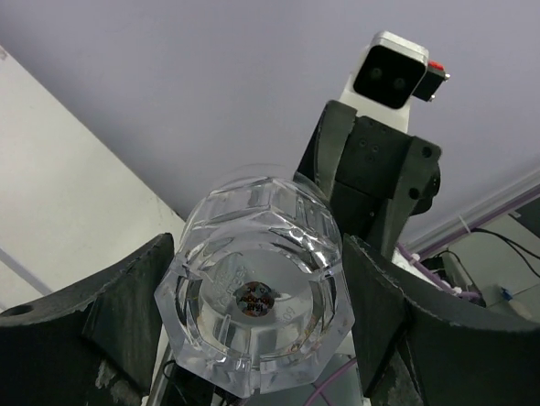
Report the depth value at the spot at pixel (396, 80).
25.3 centimeters
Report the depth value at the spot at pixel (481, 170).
67.7 centimeters
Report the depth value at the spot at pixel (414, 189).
23.4 centimeters
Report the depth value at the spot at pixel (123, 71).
62.8 centimeters
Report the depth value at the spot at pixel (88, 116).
66.6 centimeters
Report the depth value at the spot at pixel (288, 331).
13.1 centimeters
